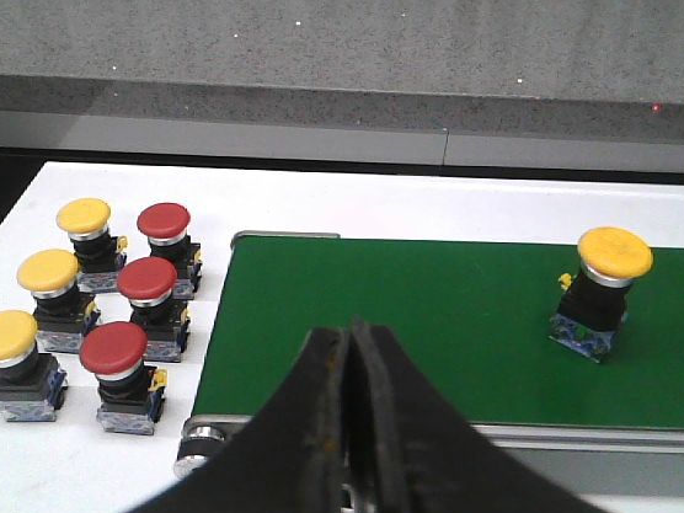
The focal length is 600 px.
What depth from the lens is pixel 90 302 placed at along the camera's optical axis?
438mm

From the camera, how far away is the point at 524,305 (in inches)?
15.58

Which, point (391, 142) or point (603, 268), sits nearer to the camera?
point (603, 268)

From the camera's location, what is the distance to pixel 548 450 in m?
0.339

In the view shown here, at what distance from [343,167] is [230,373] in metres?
0.325

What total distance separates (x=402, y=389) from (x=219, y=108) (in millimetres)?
533

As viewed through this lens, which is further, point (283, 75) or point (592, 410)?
point (283, 75)

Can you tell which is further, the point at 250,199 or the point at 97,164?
the point at 97,164

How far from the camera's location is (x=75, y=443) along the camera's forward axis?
39.9 centimetres

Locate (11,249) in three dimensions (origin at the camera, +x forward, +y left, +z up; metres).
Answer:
(0.532, 0.288, 0.007)

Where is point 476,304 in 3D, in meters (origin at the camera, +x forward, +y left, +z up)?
(0.396, -0.088, -0.031)

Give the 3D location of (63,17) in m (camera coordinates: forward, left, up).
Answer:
(0.666, 0.309, 0.265)

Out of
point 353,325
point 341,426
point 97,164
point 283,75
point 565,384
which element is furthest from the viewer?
point 97,164

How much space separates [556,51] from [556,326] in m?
0.375

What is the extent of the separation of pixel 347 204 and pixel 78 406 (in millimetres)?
291

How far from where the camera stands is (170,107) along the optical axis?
0.584 meters

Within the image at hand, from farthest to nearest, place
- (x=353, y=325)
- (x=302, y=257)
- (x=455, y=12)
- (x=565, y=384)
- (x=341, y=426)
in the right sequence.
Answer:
1. (x=455, y=12)
2. (x=302, y=257)
3. (x=565, y=384)
4. (x=353, y=325)
5. (x=341, y=426)

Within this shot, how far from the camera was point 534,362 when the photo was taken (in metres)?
0.361

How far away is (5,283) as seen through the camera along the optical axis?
0.503 metres

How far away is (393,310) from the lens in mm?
392

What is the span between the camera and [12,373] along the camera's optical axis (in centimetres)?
37.5

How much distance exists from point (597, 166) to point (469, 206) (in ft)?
0.479

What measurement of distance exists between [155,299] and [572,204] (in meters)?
0.403
